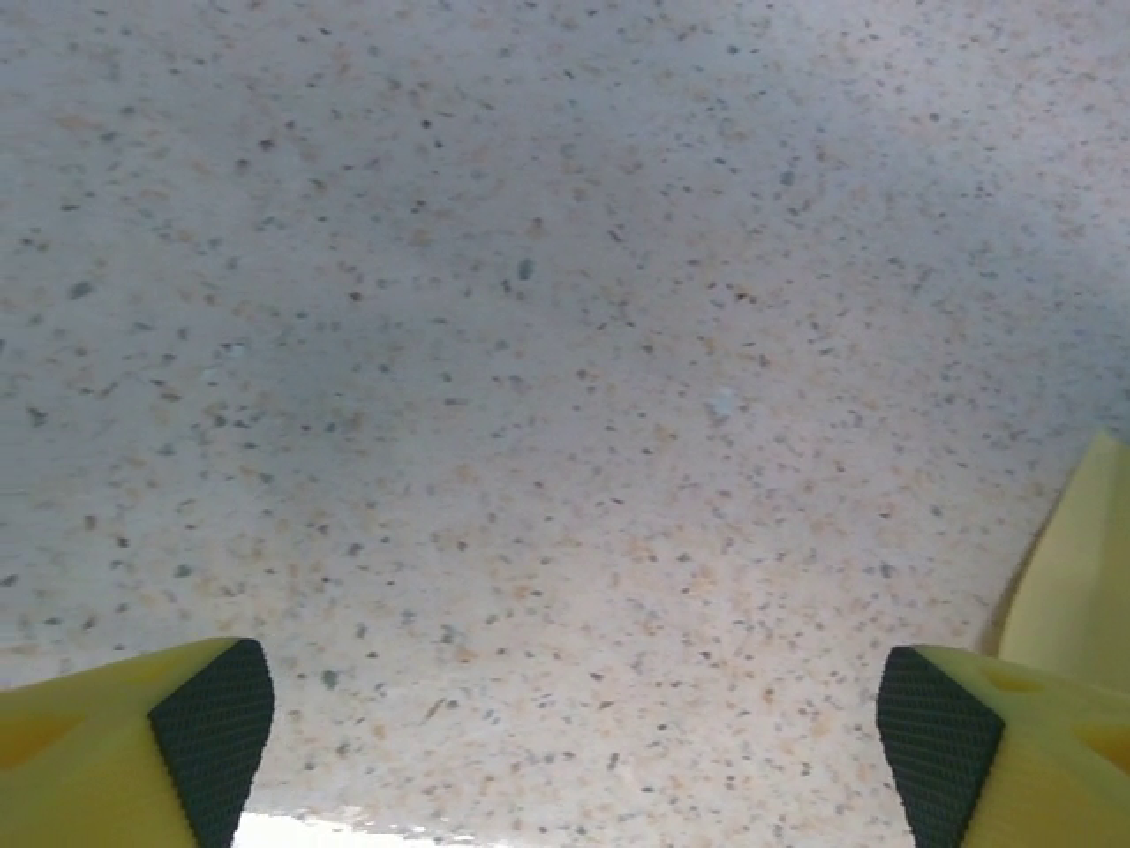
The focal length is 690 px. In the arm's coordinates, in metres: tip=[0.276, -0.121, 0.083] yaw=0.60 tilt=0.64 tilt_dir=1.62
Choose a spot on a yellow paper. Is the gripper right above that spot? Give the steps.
Yellow paper: at (1069, 613)
Spot straight below the gripper: (462, 587)
Offset right in the image ~ 0.203 m
Offset up in the image ~ -0.022 m
Image right, in the arm's axes = (cos(yaw), sin(yaw)) = (cos(0.60), sin(0.60)) = (0.825, 0.565)
Image up, in the arm's axes = (-sin(yaw), cos(yaw)) = (-0.565, 0.825)
Move = offset right * image right + offset up * image up = 0.203 * (0.825, 0.565) + (-0.022) * (-0.565, 0.825) = (0.180, 0.097) m
Target = tip + move = (0.276, -0.121) + (0.180, 0.097) = (0.456, -0.024) m
Distance to move = sqrt(0.180**2 + 0.097**2) = 0.204 m
Lined up (within 0.02 m)? 0.204 >= 0.02, so no
